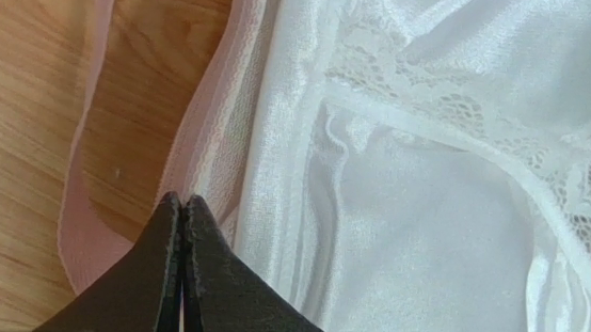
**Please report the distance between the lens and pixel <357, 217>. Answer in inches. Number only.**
8.2

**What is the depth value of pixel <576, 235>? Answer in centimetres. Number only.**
23.6

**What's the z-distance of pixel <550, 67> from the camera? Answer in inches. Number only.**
9.0

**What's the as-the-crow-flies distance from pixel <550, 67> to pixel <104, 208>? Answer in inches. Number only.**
5.7

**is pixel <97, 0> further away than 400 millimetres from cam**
no

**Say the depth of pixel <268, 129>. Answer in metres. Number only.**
0.181

